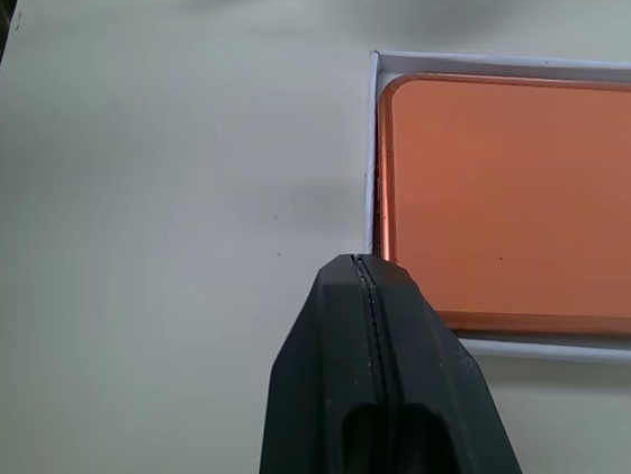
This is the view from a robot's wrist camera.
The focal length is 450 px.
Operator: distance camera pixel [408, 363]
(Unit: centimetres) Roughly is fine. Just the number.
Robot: 6
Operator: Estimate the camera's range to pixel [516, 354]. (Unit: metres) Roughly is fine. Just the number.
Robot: 0.11
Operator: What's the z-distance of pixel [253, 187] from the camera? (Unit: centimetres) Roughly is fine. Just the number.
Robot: 15
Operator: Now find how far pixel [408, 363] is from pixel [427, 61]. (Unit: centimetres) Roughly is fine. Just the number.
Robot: 10
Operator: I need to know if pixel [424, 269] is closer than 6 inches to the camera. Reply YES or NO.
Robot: YES.
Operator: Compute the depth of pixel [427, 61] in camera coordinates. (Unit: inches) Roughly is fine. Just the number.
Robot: 5
